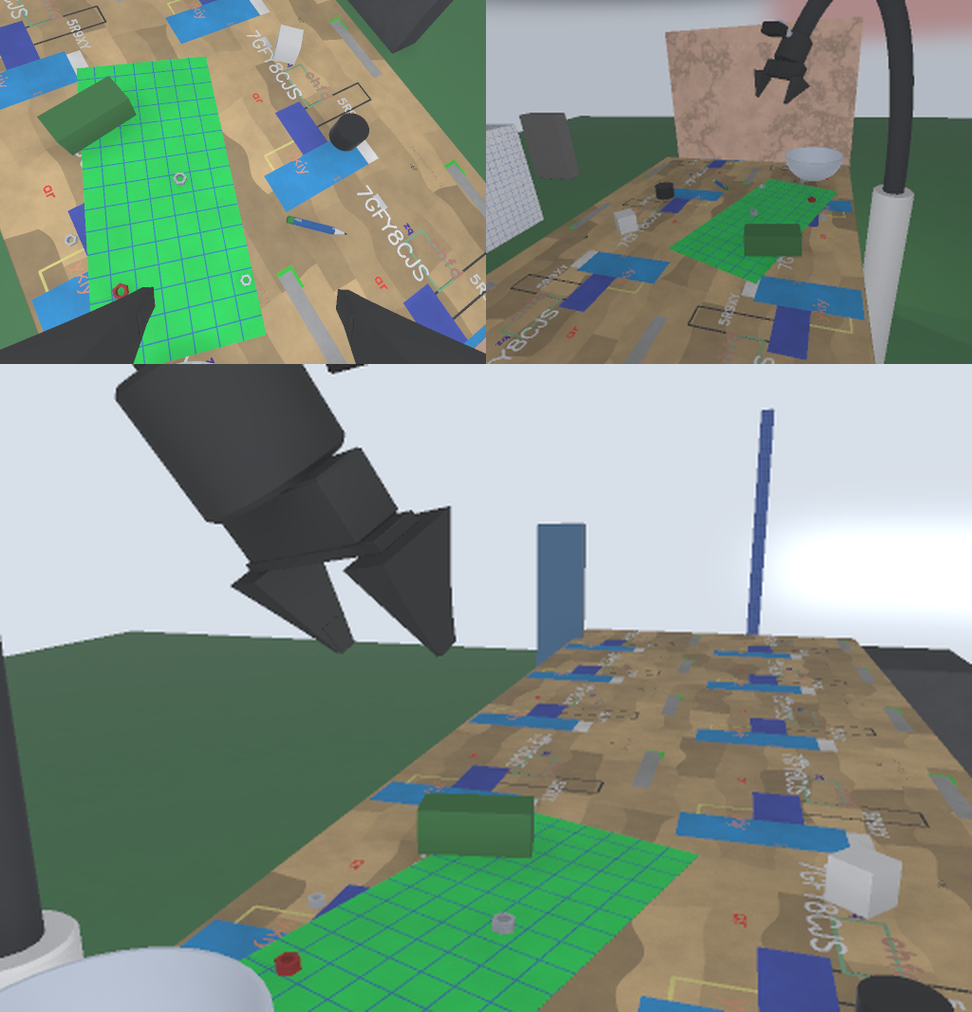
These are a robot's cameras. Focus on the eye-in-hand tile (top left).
Could you estimate how far the block at (x=87, y=116) is from the camera (centimeters)? No need to be exact.
36

Quick sanity check: the marker at (x=313, y=226) more than 20 cm out from the camera? Yes or no?
yes

From this vantage point, how far off is the cap at (x=349, y=131) (centimeters)? No need to be exact.
41

does the nut at (x=179, y=174) exceed 20 cm in distance from the camera
Yes or no?
yes

What is the distance between the block at (x=87, y=116) and the cap at (x=349, y=131), measured point to point (centimeters)? No need to be exact.
36

Camera-to-spot at (x=251, y=41) range (centimeters)? No need to be exact.
48

Checking: how far is the spot at (x=452, y=202) from my camera right now (centimeters)? No need to be exact.
43

